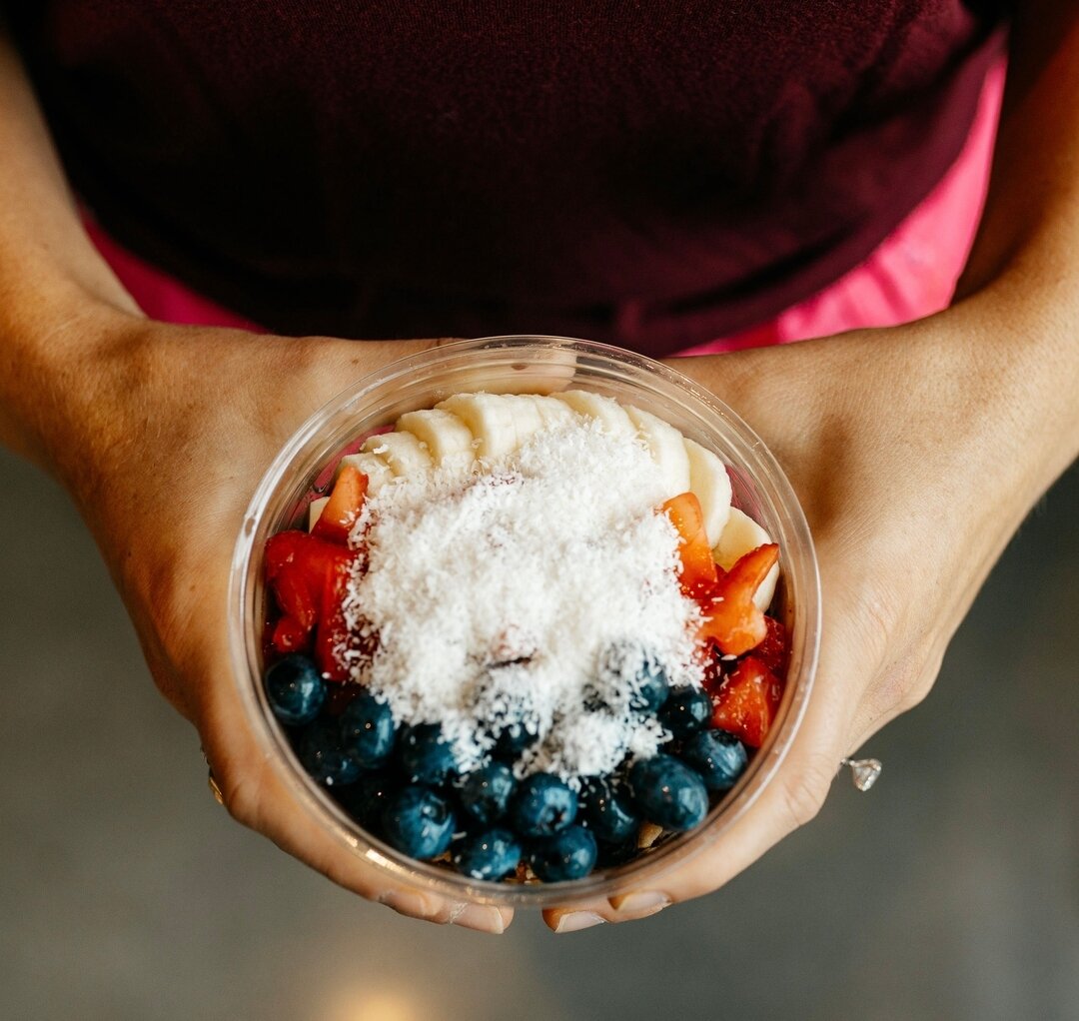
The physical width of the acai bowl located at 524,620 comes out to 115 mm.
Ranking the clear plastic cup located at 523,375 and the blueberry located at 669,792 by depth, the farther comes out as the clear plastic cup.
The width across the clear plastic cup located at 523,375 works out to 120 mm.
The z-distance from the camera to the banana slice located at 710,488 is 317 mm.
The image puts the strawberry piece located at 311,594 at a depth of 297 mm.
